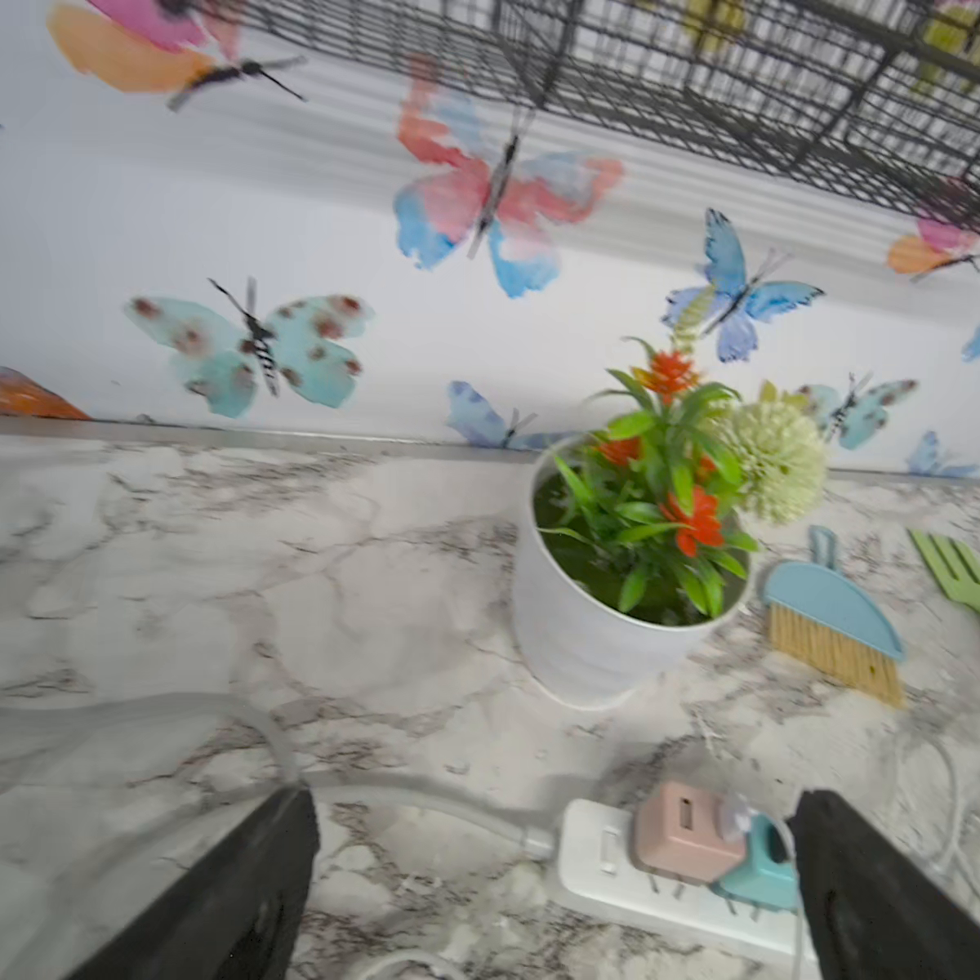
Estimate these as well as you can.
what in-plane offset gets the end effector aligned with the power strip in the wrist cam view
Report lengths in millimetres. A rough figure will do. Answer: About 24 millimeters to the right and 189 millimeters down.
Fingertips to the potted plant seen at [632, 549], what's the distance? Report lengths in millimetres. A rough figure will do. Answer: 169 millimeters from the fingertips.
What's the move from fingertips to the pink charger, per gripper axis? Report lengths in millimetres. A rough figure will do. Answer: Travel 60 millimeters to the right, 156 millimeters down and 94 millimeters forward.
What's the remaining forward stroke to the power strip? Report lengths in millimetres. A rough figure will do. Answer: Looks like 97 millimeters.
